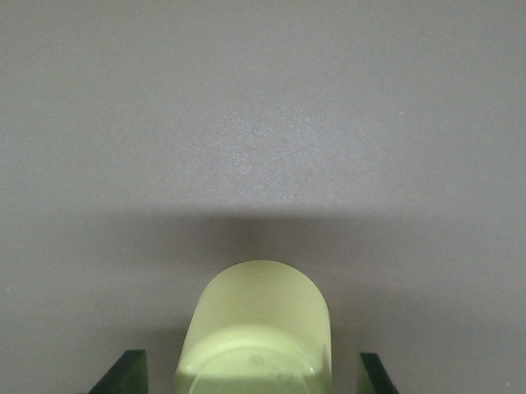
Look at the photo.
Question: Range to the yellow cup @ 254,367? Roughly is fine. Reply in plain English.
Answer: Around 13cm.

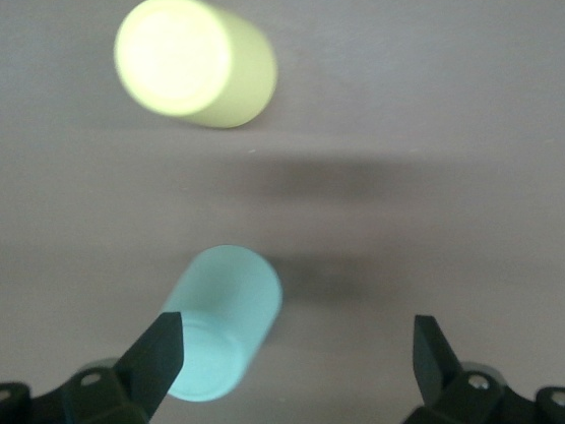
Question: Range to the yellow cup @ 193,60? Roughly is fine. Reply in plain English.
Answer: Around 19cm.

